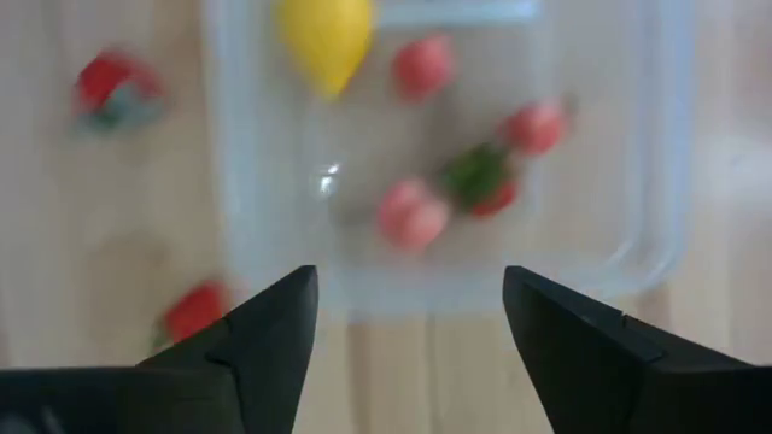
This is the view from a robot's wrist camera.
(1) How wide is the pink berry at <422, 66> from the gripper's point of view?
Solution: 32 millimetres
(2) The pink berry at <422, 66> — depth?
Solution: 202 millimetres
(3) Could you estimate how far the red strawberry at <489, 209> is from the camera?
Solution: 206 millimetres
